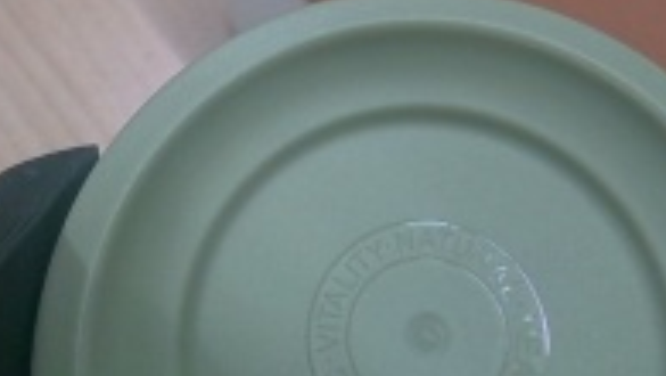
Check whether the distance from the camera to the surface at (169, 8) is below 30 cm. nope
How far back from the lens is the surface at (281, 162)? ~8.9 cm
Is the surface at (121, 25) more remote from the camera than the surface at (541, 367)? yep
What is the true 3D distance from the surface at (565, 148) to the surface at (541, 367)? ~2.5 cm
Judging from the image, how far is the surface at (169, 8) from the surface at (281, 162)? ~37.7 cm
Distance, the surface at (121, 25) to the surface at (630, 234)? ~39.6 cm
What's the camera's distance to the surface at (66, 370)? ~7.6 cm
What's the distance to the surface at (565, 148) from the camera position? ~8.7 cm
